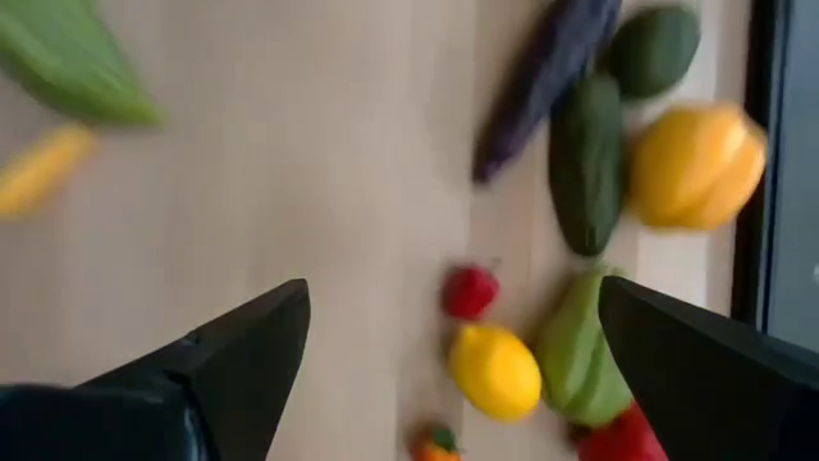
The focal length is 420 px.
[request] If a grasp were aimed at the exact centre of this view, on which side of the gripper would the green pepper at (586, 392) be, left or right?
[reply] right
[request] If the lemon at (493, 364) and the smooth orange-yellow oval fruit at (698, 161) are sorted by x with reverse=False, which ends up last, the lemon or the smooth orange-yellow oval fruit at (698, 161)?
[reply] the smooth orange-yellow oval fruit
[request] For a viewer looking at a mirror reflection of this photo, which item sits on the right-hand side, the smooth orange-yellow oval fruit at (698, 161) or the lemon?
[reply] the lemon
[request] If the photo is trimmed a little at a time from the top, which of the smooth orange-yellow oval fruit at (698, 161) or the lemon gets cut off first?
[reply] the smooth orange-yellow oval fruit
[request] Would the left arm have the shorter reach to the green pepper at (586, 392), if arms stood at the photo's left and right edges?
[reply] no
